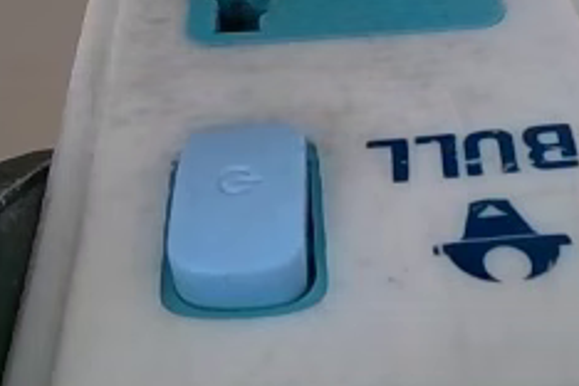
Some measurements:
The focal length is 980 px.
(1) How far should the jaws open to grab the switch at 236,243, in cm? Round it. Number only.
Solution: 1
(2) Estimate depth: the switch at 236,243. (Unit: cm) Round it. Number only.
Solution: 7
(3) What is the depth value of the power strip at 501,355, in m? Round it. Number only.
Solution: 0.07
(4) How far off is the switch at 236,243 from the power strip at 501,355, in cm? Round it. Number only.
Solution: 2
